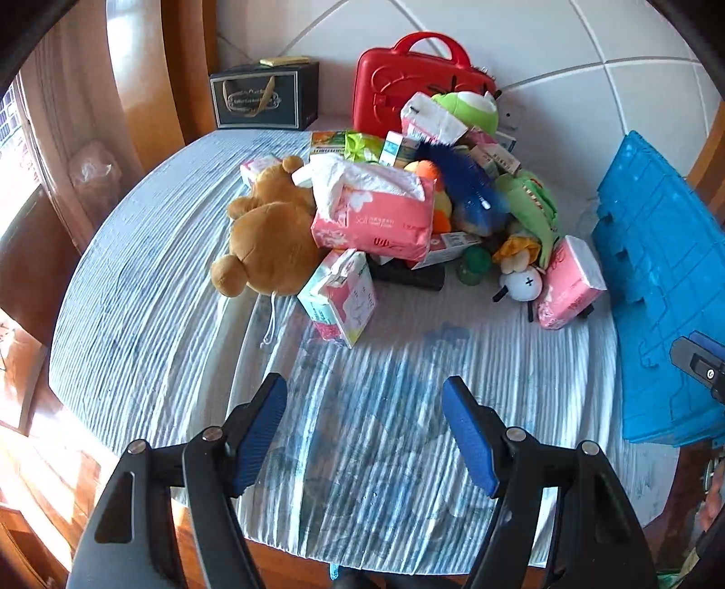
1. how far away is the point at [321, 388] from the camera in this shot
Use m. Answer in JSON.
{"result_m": 0.289}
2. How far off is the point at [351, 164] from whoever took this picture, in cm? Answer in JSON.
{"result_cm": 25.6}
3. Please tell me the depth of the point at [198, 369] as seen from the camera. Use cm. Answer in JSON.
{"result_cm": 28.4}
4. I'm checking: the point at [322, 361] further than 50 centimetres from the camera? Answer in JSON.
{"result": false}
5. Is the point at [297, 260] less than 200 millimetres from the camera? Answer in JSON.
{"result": false}
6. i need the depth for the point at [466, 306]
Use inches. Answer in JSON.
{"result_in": 13.9}
